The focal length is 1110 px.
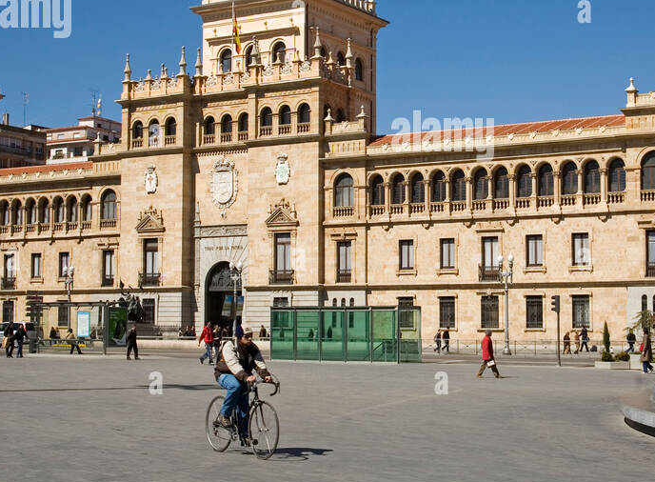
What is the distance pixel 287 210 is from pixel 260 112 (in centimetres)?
598

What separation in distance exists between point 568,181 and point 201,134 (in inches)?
895

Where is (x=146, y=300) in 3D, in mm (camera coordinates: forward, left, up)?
(66350, 10492, -3426)

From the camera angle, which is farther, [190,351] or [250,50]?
[250,50]

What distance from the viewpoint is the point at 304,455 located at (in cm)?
1507

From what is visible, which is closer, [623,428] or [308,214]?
[623,428]

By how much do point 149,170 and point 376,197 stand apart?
593 inches

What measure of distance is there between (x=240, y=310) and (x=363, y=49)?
2058 centimetres

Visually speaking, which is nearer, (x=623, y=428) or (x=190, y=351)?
(x=623, y=428)

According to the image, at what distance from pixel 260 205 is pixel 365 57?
16.4m

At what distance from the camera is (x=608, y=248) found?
170 ft

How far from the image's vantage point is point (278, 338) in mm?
44839

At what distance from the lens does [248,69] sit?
212 feet

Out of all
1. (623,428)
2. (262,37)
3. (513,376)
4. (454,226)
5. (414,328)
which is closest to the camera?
(623,428)

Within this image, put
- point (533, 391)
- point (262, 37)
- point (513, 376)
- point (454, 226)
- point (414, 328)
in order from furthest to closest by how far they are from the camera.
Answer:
point (262, 37)
point (454, 226)
point (414, 328)
point (513, 376)
point (533, 391)

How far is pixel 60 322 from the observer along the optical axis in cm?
6124

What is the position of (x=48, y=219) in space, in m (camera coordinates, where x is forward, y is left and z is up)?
(73.72, 17.90, 1.44)

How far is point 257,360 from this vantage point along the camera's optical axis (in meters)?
15.7

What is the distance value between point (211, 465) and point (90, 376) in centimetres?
1980

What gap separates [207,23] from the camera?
72.4 m

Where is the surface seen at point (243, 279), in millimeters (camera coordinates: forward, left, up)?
(62679, 4639, -2120)

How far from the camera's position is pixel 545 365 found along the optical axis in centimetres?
4268

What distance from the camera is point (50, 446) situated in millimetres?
15950
